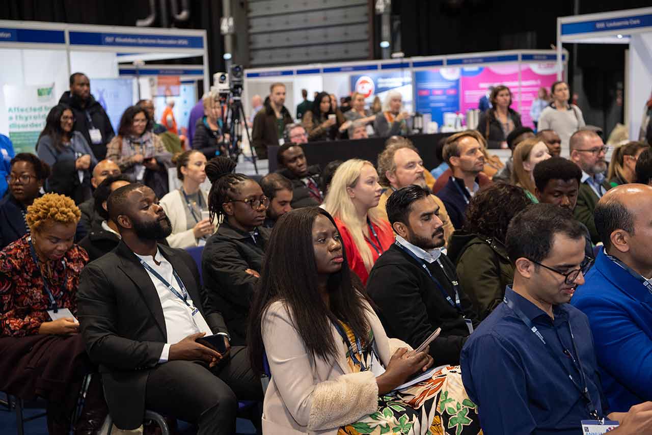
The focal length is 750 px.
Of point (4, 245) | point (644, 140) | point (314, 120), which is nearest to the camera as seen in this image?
point (4, 245)

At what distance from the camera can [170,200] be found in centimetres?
493

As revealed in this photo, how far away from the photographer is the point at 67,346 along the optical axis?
9.99 ft

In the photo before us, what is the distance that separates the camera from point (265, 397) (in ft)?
7.69

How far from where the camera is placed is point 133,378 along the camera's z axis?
2873 mm

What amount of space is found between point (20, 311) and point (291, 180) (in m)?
2.84

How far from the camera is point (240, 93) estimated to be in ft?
24.5

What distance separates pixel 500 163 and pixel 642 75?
4.10 metres

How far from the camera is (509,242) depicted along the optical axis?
2131 millimetres

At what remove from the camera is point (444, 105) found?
14.4 meters

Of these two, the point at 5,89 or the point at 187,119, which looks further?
the point at 187,119

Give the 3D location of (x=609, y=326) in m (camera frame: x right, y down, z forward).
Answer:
(0.84, 0.32, 2.21)

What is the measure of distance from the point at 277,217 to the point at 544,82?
34.8 feet

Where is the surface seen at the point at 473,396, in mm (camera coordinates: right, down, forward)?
(409, 495, 2076)

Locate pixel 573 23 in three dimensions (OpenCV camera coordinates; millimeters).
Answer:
(3314, -2598, 10031)

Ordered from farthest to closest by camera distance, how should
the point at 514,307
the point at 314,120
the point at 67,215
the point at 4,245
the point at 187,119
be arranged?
the point at 187,119
the point at 314,120
the point at 4,245
the point at 67,215
the point at 514,307

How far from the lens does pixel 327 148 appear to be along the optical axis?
23.9ft

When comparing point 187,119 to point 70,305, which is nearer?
point 70,305

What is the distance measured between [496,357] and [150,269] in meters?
1.67

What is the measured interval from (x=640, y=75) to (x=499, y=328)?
356 inches

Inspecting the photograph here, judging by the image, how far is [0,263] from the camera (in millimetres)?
3186

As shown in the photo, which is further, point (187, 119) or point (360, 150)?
point (187, 119)

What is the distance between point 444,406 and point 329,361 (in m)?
0.41
